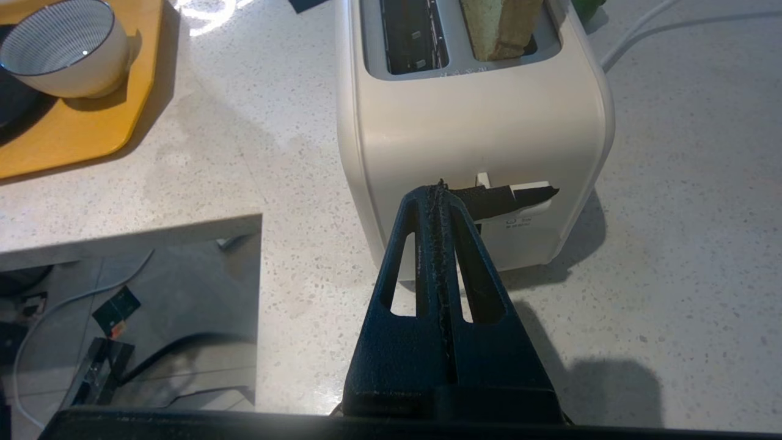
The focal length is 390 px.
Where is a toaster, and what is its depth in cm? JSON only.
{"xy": [470, 134], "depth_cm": 16.7}
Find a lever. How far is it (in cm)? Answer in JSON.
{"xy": [507, 196], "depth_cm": 16.6}
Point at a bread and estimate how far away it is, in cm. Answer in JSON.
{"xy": [501, 28], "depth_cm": 17.1}
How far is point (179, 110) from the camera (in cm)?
42.3
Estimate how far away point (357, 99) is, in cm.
18.1
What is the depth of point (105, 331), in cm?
122.9
